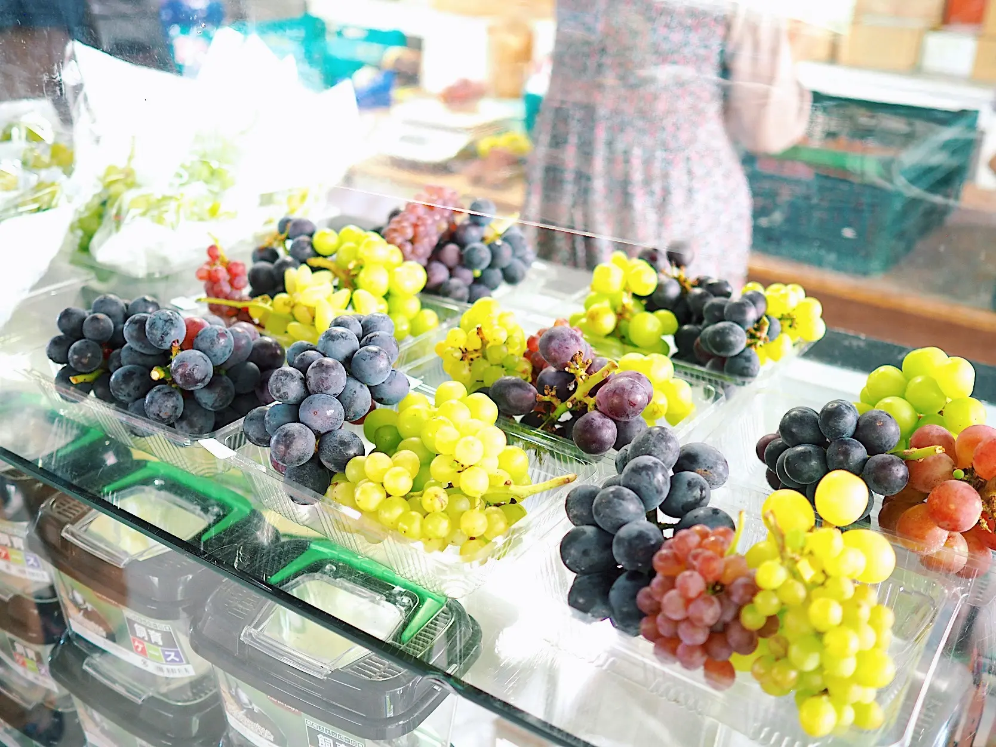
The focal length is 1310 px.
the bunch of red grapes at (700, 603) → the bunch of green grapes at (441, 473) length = 7 inches
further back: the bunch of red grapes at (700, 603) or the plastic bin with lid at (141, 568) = The plastic bin with lid
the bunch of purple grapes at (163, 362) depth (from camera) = 33 inches
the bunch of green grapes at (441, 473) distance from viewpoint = 29 inches
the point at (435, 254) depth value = 41 inches
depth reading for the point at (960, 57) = 49 inches
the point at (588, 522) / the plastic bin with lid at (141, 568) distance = 12 inches
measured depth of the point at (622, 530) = 27 inches
